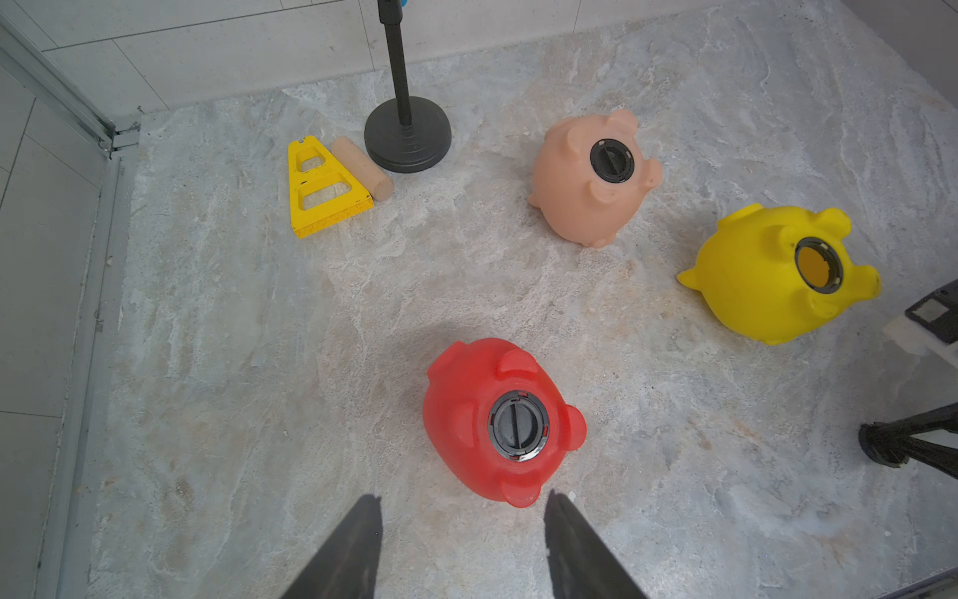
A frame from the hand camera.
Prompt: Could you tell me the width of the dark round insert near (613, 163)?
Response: Approx. 0.044 m

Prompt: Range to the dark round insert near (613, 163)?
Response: Approx. 0.313 m

